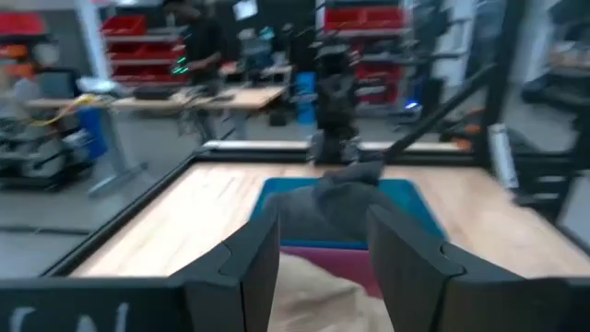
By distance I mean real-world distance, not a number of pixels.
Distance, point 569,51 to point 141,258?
4.878 meters
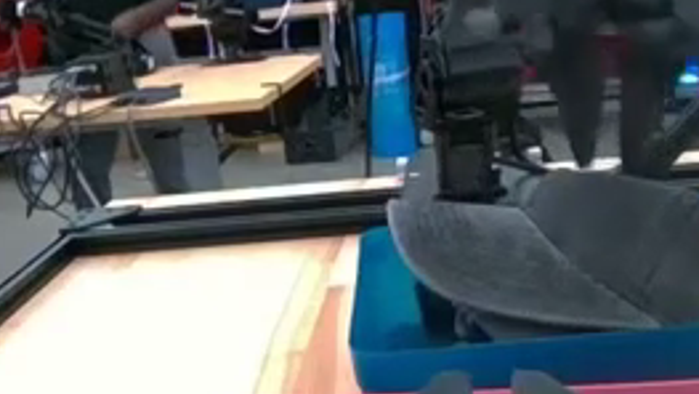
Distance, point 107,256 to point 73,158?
1.565 meters
